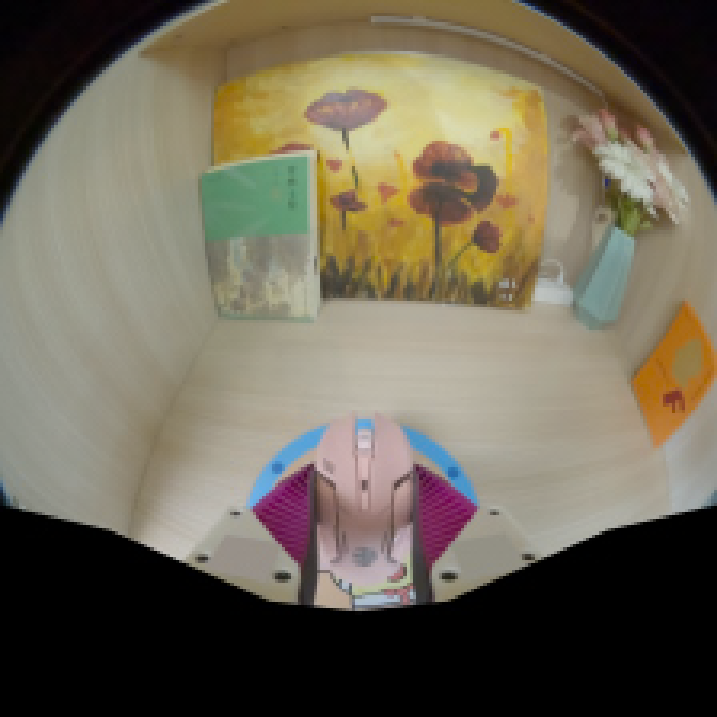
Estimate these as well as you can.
Which is further off, pixel (x=331, y=267) or pixel (x=276, y=177)?
pixel (x=331, y=267)
Which is further off, pixel (x=462, y=344) or pixel (x=257, y=494)?
pixel (x=462, y=344)
is the camera less than 20 centimetres away from pixel (x=228, y=478)
Yes or no?
no
Compute the depth of pixel (x=456, y=152) in camera coordinates. Measure in centimetres. Just the number.
27.5
Looking at this photo, what's the depth of pixel (x=251, y=456)? Measure in centimetres. Just the number.
26.3
Not the pixel distance, the real one: how far is pixel (x=331, y=267) from pixel (x=456, y=152)? Measure in centimetres. Just the number.
24.9
